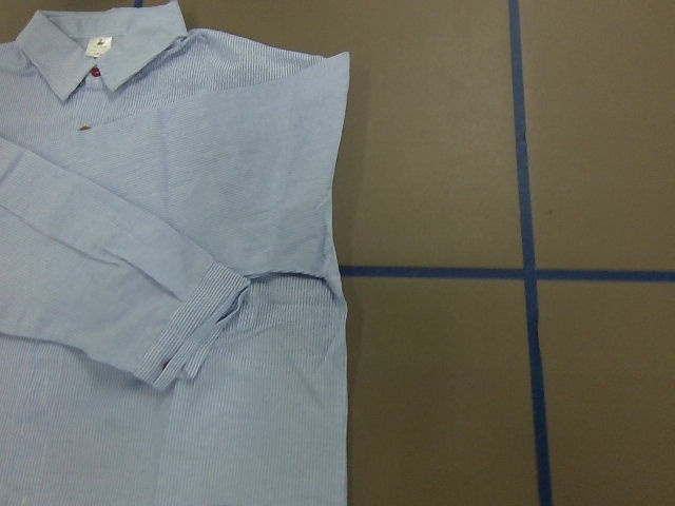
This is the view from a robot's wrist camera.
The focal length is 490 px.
what is distance of the spot at pixel [291, 140] to the camera

Around 46.6 cm.

what is distance of the spot at pixel [485, 467] to the camera

Around 37.3 cm.

what is distance of the spot at pixel [164, 320] to the camera

Around 41.4 cm.

what is distance of the spot at pixel [562, 188] to the camera

Around 42.9 cm.

what is distance of the spot at pixel [320, 63] to the camera

Around 47.9 cm.

what is distance of the spot at pixel [297, 434] to the camera

Around 39.1 cm.

